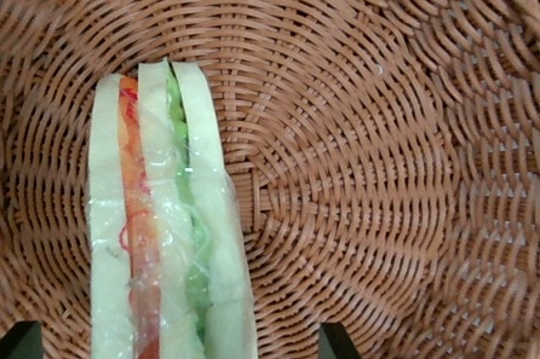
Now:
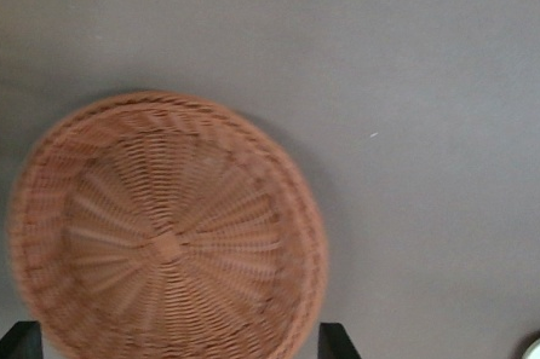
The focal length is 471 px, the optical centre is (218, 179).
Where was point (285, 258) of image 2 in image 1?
[446, 303]
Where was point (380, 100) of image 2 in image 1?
out of view
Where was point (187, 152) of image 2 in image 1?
[346, 36]
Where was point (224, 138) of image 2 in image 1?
[471, 27]
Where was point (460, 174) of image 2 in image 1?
out of view
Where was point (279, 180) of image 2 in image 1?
out of view
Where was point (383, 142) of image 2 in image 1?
out of view
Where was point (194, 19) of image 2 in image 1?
out of view
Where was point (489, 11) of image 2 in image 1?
out of view
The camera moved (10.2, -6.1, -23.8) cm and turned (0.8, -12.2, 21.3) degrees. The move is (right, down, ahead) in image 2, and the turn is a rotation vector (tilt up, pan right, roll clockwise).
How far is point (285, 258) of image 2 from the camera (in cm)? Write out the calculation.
Same point in image 1: (446, 303)
Lens distortion: small
Corrected for the turn = (446, 303) rotated by (-0.8, 12.2, -21.3) degrees = (623, 203)
Shift in x = 623 - 285 = 338 px
Pixels from centre = 623 - 218 = 405 px
Depth = (focal length * move right - pixels from centre * move ahead) / shift = (471 * 10.2 - 405 * (-23.8)) / 338 = (4804.2 - (-9639)) / 338 = 14443.2 / 338 = 42.7 cm
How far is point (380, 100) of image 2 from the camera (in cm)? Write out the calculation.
Same point in image 1: out of view, so can't triangulate
Depth: about 40.3 cm
